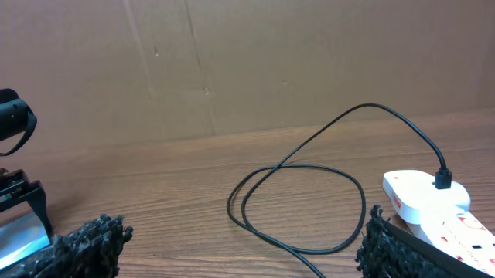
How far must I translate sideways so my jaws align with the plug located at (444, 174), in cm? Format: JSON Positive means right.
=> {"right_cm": 21.1}
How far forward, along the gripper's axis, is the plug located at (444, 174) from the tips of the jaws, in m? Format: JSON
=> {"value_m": 0.154}
